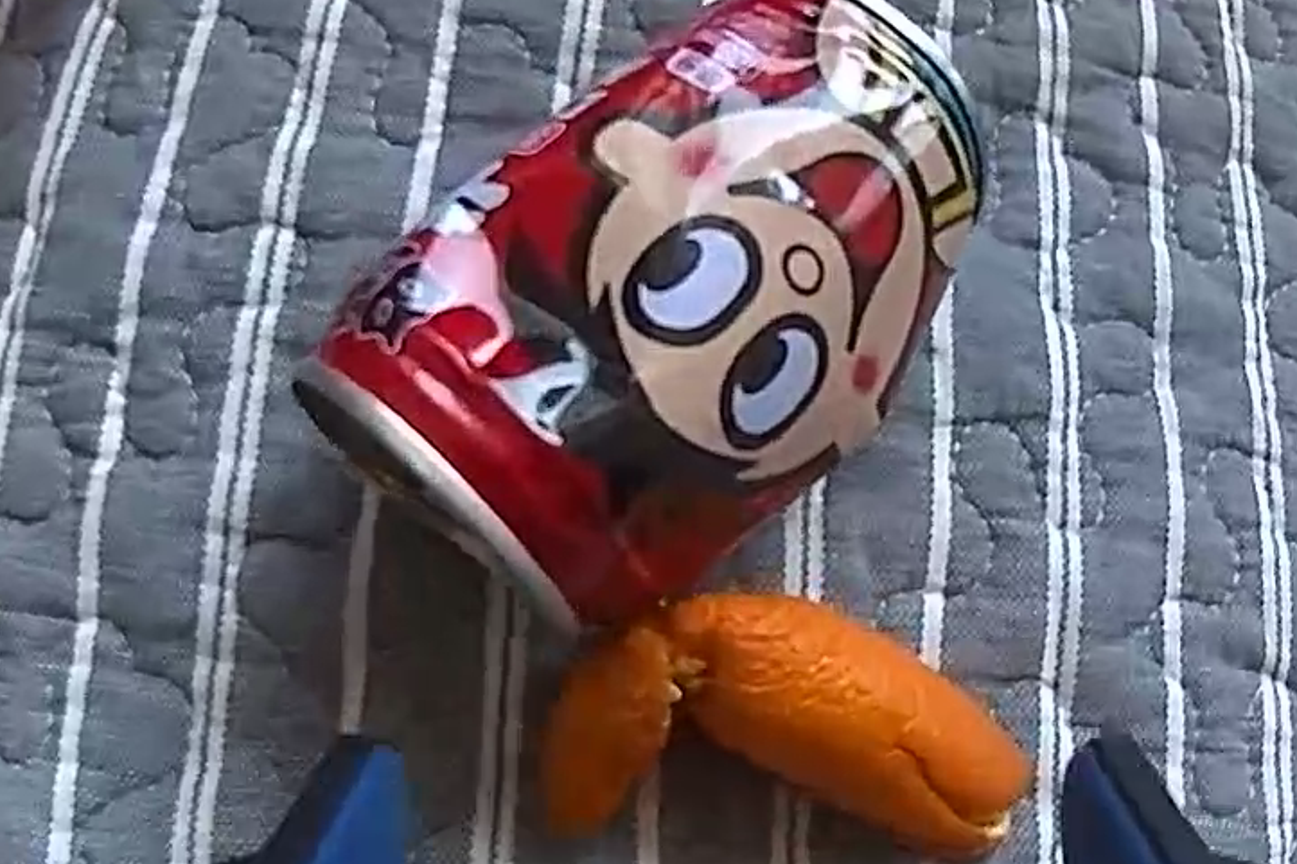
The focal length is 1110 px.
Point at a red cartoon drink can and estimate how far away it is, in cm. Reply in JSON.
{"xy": [683, 297], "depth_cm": 11.8}
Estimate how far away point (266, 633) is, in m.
0.146
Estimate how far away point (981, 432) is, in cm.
17.4
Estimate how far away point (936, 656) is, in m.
0.165
